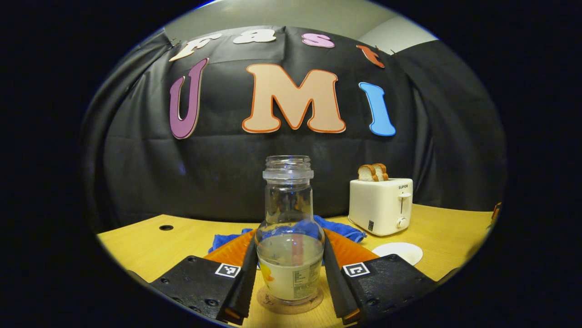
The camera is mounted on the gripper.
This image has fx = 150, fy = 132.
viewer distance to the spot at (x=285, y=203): 10cm.
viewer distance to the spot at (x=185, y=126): 39cm.
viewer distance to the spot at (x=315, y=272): 9cm.
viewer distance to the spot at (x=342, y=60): 50cm.
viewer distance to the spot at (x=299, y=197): 10cm.
